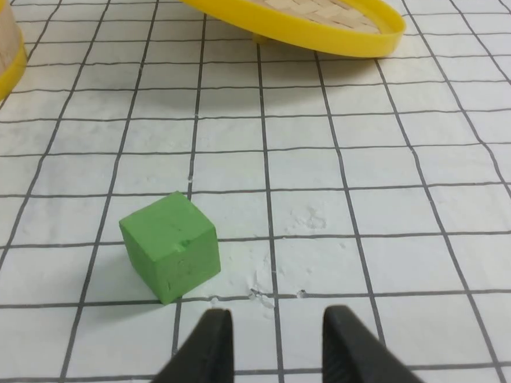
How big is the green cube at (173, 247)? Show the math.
Real span ≈ 4.6 cm
Edges: (148, 205), (197, 286)
Apparent span = √((197 − 148)² + (286 − 205)²) = 95 px
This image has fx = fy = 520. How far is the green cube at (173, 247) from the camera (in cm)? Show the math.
Distance from the camera = focal length × real span ÷ apparent span = 520 × 4.6 ÷ 95 = 25.2 cm
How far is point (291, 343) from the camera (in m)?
0.241
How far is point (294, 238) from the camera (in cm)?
28.8
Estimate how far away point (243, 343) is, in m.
0.241
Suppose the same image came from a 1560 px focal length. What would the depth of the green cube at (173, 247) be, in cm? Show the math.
Distance from the camera = focal length × real span ÷ apparent span = 1560 × 4.6 ÷ 95 = 75.5 cm
